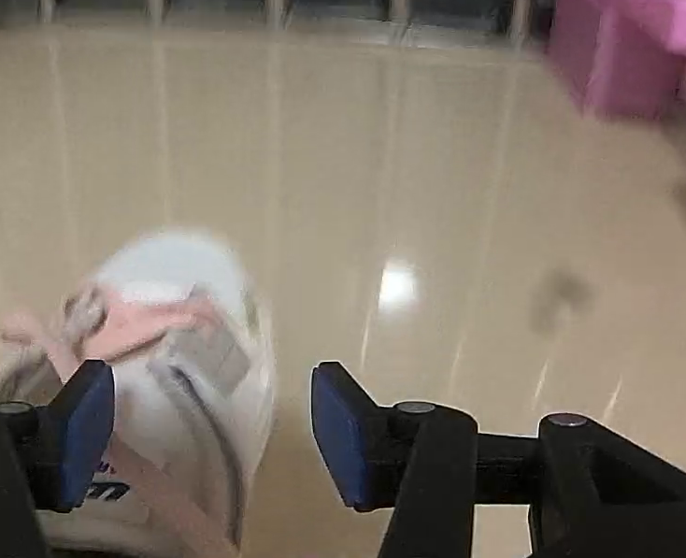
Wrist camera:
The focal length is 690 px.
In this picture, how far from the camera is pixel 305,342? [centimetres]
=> About 30 centimetres
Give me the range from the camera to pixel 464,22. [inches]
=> About 26 inches
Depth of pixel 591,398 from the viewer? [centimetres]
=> About 29 centimetres
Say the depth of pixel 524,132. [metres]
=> About 0.50 metres
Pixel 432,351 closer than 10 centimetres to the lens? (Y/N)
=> N
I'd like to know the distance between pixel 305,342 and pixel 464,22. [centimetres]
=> About 48 centimetres
